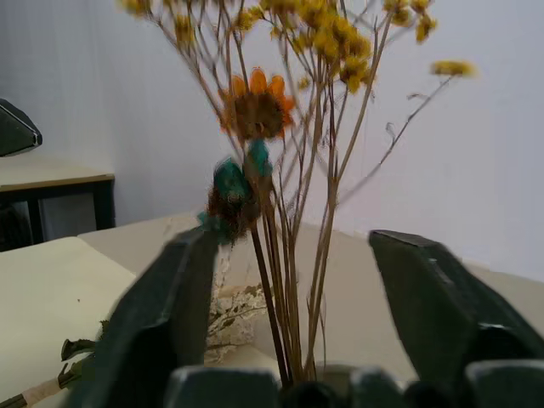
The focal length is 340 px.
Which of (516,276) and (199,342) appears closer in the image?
(199,342)

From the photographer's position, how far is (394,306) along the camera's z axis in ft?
0.28

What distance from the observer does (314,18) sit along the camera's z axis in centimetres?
12.1

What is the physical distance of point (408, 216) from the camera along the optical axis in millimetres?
605

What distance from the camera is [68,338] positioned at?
36.7 centimetres

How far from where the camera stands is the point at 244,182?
122 mm

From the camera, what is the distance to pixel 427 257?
77 millimetres

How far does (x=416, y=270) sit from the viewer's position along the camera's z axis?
0.253ft

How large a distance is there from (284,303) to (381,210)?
1.733 feet

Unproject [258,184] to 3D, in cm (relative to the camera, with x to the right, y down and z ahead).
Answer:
(-0.3, -0.7, 12.3)

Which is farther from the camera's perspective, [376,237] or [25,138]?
[25,138]

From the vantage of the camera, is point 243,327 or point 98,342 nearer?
point 98,342

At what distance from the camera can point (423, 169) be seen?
0.57 m

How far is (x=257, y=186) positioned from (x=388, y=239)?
0.05m

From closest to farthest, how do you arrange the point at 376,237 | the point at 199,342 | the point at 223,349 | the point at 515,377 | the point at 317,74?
the point at 515,377 < the point at 199,342 < the point at 376,237 < the point at 317,74 < the point at 223,349

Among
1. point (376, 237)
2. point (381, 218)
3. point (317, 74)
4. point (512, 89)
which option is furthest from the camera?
point (381, 218)

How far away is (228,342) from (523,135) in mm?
499

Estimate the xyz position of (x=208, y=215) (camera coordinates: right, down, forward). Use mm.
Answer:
(-21, 4, 121)

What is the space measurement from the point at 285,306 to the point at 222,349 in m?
0.24

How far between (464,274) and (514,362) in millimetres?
18

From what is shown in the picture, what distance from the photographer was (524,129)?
0.48 metres

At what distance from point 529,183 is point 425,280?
1.789ft

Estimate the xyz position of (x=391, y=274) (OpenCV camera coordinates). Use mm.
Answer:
(33, 19, 90)
